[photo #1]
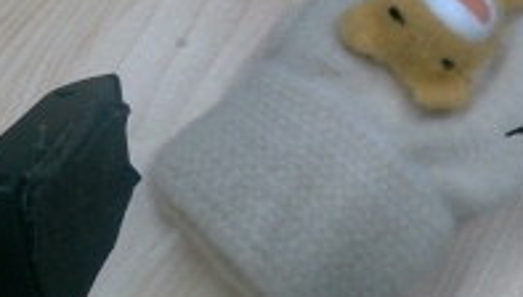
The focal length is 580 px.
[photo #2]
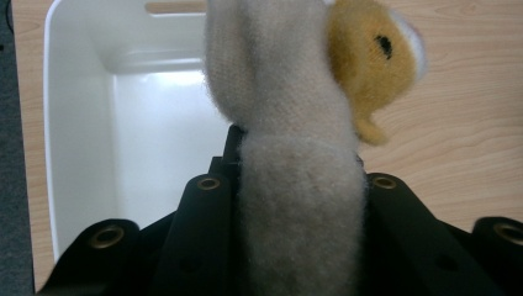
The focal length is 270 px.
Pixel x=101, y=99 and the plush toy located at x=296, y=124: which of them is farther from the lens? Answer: pixel x=101, y=99
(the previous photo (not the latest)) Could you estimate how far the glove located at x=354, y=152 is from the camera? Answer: 15.1 centimeters
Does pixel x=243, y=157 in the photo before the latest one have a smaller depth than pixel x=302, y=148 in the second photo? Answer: no
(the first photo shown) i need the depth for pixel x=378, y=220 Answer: 14.8 centimeters
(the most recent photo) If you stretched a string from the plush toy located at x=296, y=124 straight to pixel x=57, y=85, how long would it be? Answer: 22.3 centimeters
